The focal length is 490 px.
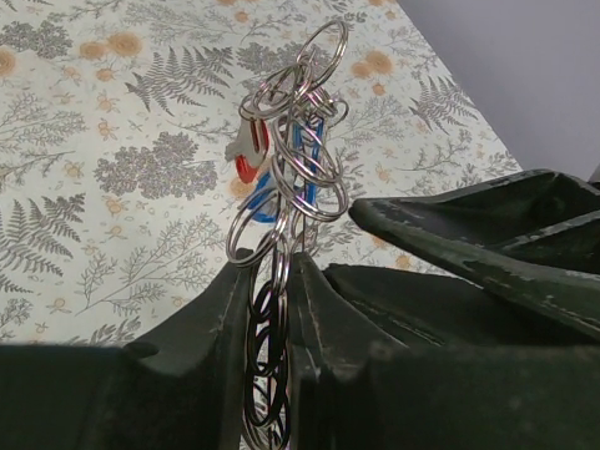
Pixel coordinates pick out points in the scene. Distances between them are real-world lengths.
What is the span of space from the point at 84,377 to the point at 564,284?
0.110 meters

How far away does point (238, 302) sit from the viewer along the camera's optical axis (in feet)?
0.335

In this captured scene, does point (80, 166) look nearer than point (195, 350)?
No

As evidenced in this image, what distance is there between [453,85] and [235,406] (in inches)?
29.85

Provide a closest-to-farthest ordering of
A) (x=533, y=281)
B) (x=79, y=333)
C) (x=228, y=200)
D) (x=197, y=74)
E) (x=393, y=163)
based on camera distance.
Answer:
1. (x=533, y=281)
2. (x=79, y=333)
3. (x=228, y=200)
4. (x=197, y=74)
5. (x=393, y=163)

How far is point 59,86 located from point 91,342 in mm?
291

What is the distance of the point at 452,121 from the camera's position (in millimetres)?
721

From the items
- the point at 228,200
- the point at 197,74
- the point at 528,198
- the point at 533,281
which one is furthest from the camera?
the point at 197,74

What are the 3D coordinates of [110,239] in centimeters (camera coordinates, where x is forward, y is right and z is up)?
(47.7, -19.0, -1.5)

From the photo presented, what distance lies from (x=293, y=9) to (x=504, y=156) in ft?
1.258

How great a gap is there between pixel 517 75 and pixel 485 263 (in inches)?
28.31

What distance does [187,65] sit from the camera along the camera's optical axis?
0.601m

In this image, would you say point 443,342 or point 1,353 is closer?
point 1,353

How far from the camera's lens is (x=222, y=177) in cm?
55.0

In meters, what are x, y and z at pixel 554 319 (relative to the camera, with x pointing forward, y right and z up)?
(0.116, 0.059, -0.022)

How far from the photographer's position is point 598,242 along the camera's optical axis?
147 mm

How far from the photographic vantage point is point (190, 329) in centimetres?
8.5

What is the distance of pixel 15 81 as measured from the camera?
51.3 cm

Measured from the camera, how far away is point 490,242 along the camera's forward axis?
0.133 metres

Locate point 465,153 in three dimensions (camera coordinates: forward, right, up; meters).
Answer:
(0.701, 0.237, 0.102)

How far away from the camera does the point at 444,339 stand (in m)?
0.123

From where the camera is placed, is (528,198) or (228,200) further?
(228,200)

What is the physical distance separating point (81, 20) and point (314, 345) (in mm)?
631
